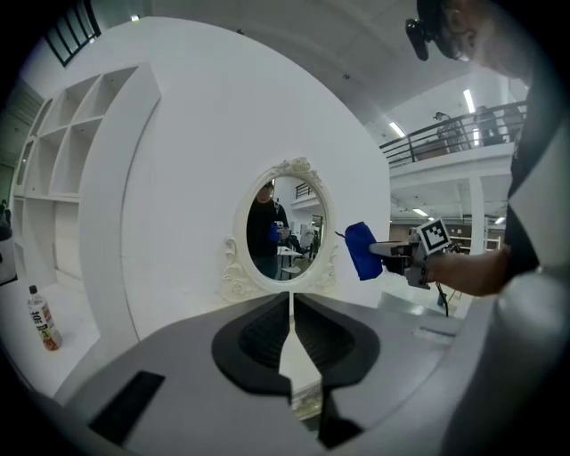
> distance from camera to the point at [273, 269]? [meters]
0.698
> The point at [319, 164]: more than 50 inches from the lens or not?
no
